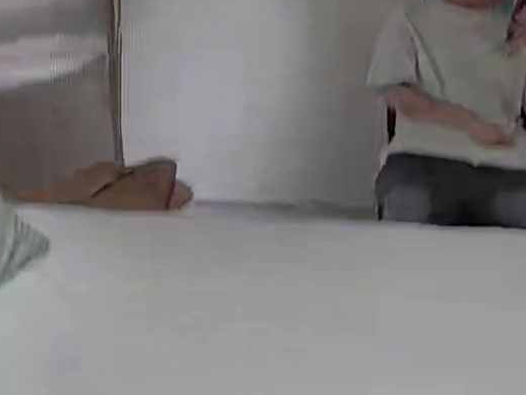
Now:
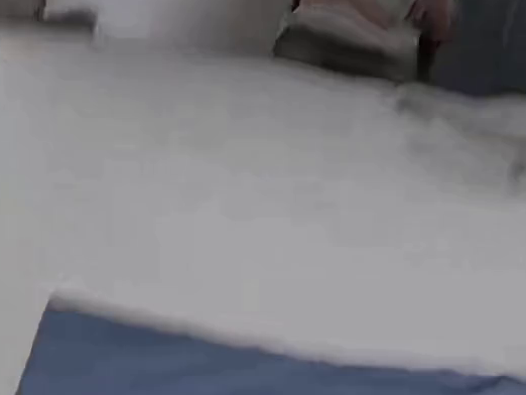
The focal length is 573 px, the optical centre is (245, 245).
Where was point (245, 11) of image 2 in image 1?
[336, 120]
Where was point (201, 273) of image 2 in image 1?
out of view
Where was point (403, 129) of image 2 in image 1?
out of view
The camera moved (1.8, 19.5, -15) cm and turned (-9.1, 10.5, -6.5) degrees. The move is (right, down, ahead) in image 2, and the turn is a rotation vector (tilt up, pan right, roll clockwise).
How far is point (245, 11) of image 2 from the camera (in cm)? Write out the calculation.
Match in image 1: (336, 120)
Lens distortion: too large to triangulate
Depth by eye ≈ 244.4 cm
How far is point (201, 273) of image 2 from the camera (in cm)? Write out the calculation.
Match in image 1: out of view, so can't triangulate
Depth by eye ≈ 47.0 cm
